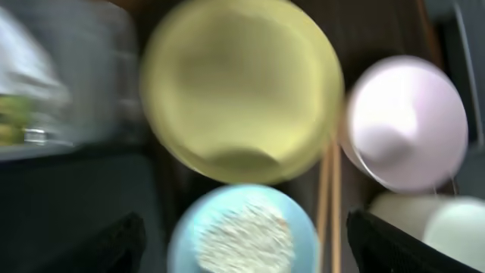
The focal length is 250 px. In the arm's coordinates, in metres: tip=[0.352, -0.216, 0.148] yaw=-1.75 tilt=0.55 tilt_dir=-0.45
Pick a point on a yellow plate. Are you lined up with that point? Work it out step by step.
Yellow plate: pixel (243, 83)
Spot straight below the gripper: (219, 183)
Gap right in the image ≈ 0.024 m
Gap up in the image ≈ 0.100 m
Image right, in the arm's axes = (cos(yaw), sin(yaw)) = (cos(-1.75), sin(-1.75)) = (-0.178, -0.984)
Image up, in the arm's axes = (-sin(yaw), cos(yaw)) = (0.984, -0.178)
Move = gap right × image right + gap up × image up = 0.024 × (-0.178, -0.984) + 0.100 × (0.984, -0.178) = (0.094, -0.041) m
New position = tip + move = (0.352, -0.216) + (0.094, -0.041) = (0.446, -0.257) m
Distance to move = √(0.094² + (-0.041)²) = 0.103 m
Lined up (within 0.02 m)? 0.103 ≥ 0.02, so no
